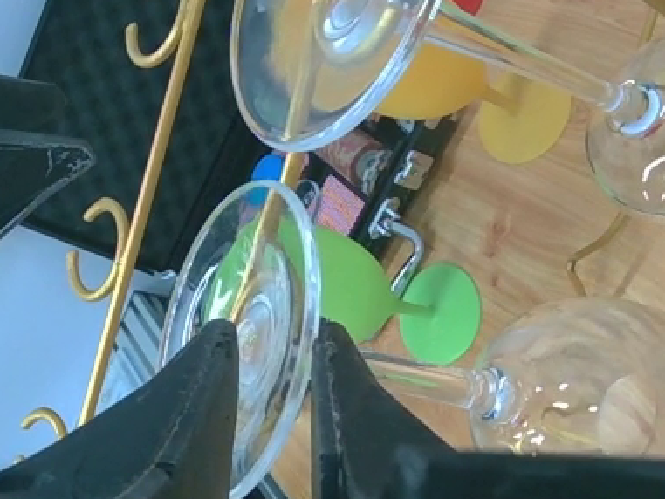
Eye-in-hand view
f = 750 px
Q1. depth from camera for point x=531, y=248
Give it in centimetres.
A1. 51

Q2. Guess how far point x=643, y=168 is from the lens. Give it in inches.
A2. 9

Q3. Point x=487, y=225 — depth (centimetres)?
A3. 54

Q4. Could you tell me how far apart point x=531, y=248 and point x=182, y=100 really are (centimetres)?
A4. 38

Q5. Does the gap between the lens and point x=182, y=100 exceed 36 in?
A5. no

